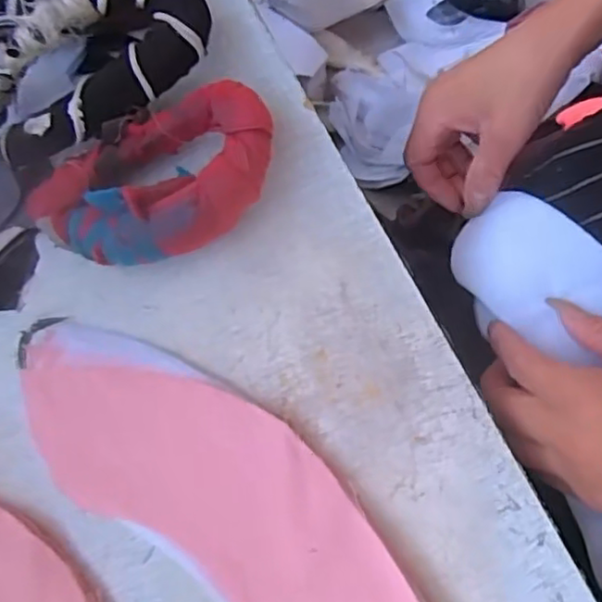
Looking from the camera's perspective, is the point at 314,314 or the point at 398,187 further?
the point at 398,187

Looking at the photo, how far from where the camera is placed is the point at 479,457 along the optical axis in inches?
11.23

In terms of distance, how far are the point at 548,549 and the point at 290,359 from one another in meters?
0.138

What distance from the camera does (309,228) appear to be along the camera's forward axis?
0.305m

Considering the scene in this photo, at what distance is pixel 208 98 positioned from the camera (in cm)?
29.1

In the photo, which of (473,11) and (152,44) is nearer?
(152,44)

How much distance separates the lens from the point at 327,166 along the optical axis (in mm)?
309

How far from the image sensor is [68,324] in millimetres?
314

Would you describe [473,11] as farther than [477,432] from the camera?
Yes

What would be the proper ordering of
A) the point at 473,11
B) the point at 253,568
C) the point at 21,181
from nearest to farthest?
the point at 253,568
the point at 21,181
the point at 473,11

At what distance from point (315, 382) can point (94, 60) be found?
0.193m

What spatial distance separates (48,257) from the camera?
0.320 meters

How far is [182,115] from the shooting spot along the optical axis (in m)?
0.293

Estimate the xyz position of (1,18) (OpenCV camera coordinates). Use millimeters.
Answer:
(-131, -125, 295)

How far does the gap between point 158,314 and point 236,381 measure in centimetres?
4.7

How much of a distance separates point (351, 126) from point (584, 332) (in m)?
0.472

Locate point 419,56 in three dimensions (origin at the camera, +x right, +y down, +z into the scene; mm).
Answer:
(133, -277, 709)

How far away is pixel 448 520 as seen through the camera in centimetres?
28.4

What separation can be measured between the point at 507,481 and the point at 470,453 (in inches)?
0.76

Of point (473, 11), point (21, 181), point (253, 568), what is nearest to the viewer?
point (253, 568)

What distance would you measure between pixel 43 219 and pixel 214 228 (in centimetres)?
7.6

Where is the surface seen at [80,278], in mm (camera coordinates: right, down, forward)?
(-101, -11, 317)

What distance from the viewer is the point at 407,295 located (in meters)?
0.298
